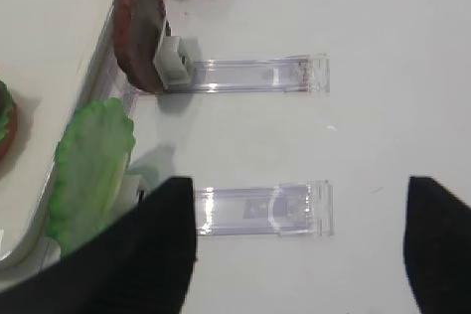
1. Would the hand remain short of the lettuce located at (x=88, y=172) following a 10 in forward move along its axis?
no
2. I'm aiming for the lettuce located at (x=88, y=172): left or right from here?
left
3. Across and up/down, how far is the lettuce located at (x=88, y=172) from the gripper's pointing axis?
left: 4.8 in, then down: 2.9 in
